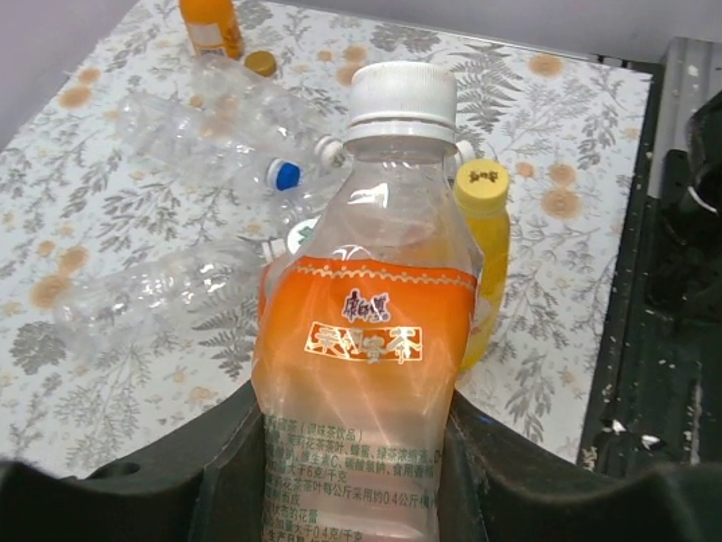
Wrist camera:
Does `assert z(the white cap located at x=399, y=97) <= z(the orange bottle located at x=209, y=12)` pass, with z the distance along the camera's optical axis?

yes

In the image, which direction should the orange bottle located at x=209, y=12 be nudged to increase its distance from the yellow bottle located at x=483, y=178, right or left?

left

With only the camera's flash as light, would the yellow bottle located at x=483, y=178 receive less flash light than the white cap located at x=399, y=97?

yes

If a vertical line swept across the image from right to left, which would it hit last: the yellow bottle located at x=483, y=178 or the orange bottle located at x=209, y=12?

the orange bottle

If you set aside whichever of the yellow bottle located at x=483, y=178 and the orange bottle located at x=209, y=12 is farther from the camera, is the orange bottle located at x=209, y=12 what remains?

no

